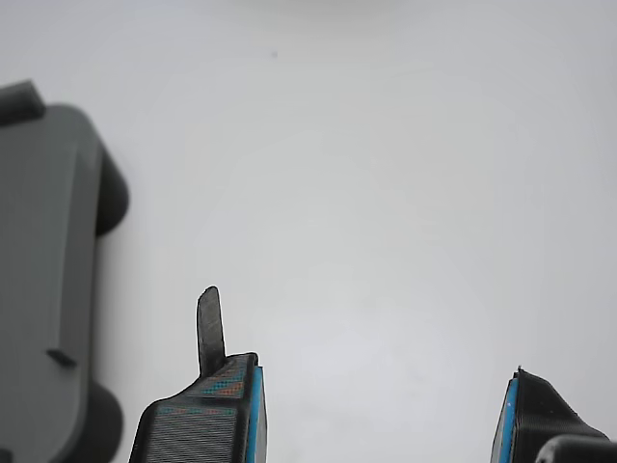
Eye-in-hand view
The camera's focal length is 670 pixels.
For pixel column 385, row 433 versus pixel column 317, row 225, the deeper object is pixel column 317, row 225.
Of pixel column 257, row 100 and pixel column 41, row 182, the shallower in depth is pixel column 41, row 182.
The picture puts pixel column 44, row 307 at a depth of 25.2 centimetres.
